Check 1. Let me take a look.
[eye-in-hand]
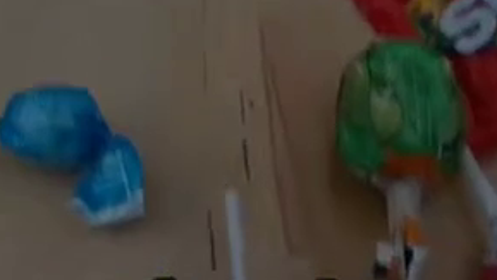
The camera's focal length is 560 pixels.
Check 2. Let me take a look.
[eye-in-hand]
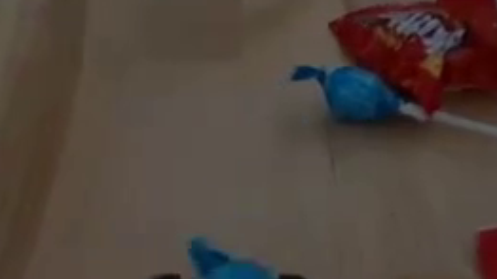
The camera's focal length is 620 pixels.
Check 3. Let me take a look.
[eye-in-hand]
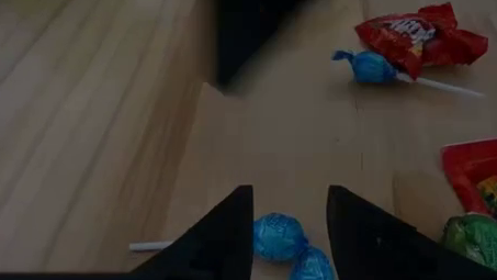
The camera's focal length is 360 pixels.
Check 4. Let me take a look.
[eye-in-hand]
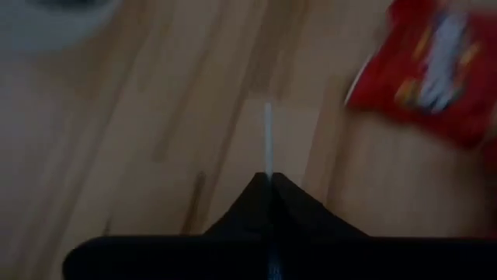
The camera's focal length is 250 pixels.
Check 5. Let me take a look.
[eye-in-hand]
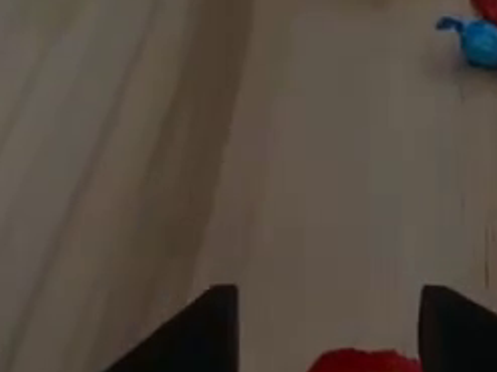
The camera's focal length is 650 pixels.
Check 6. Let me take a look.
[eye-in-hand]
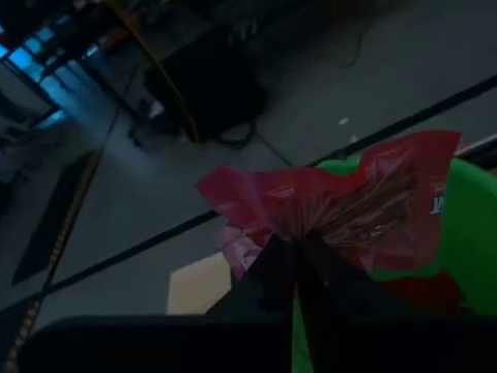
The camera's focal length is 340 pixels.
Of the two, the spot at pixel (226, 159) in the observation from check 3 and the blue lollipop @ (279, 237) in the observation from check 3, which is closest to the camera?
The blue lollipop @ (279, 237) in the observation from check 3.
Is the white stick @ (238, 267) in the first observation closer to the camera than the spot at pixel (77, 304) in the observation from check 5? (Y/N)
Y.
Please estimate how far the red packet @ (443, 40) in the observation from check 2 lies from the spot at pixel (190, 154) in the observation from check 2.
10.3 cm.
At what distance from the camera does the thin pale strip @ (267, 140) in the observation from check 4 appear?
13.6 cm.
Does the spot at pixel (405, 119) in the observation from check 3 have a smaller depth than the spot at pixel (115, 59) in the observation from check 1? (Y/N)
N.
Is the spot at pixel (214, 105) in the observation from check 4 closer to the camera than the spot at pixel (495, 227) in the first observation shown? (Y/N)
N.
